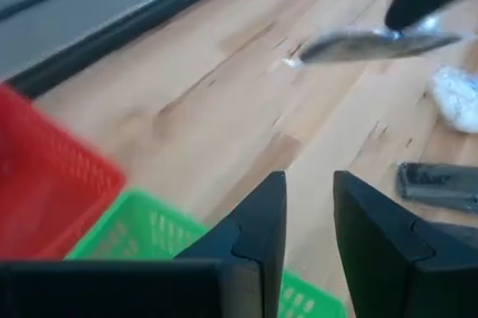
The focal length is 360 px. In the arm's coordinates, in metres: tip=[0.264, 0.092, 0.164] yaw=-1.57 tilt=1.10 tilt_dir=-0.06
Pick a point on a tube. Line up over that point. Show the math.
Tube: pixel (379, 45)
Spot straight below the gripper: below the picture
Error right in the picture ≈ 0.036 m
Error up in the picture ≈ 0.082 m
Picture right, in the arm's axes = (cos(yaw), sin(yaw)) = (cos(-1.57), sin(-1.57)) = (0.001, -1.000)
Picture up, in the arm's axes = (-sin(yaw), cos(yaw)) = (1.000, 0.001)
Move = error right × picture right + error up × picture up = 0.036 × (0.001, -1.000) + 0.082 × (1.000, 0.001) = (0.082, -0.036) m
Goal = tip + move = (0.264, 0.092) + (0.082, -0.036) = (0.346, 0.056) m
Length of the move = √(0.082² + (-0.036)²) = 0.090 m
Lined up already (within 0.02 m)? 0.090 ≥ 0.02, so no
